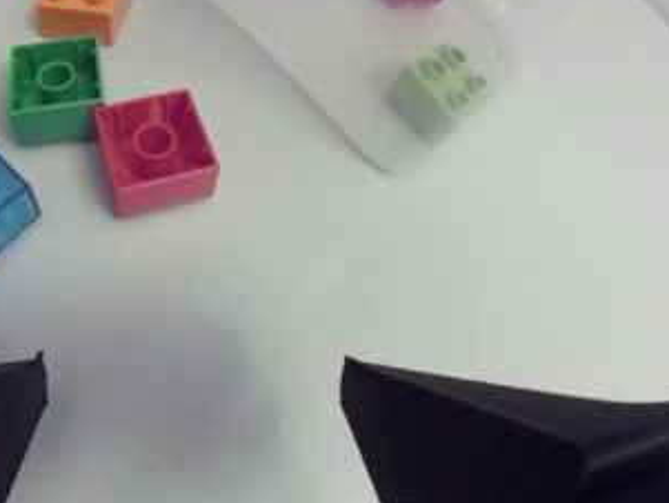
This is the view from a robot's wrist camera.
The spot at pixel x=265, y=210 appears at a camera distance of 17.0 cm.
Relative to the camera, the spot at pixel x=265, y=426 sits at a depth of 14.4 cm.
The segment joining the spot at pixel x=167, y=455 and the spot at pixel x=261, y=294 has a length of 5.7 cm.
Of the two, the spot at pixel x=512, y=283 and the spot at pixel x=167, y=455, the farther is the spot at pixel x=512, y=283.
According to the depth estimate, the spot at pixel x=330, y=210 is 17.8 cm from the camera.
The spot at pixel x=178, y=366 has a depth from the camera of 14.1 cm.
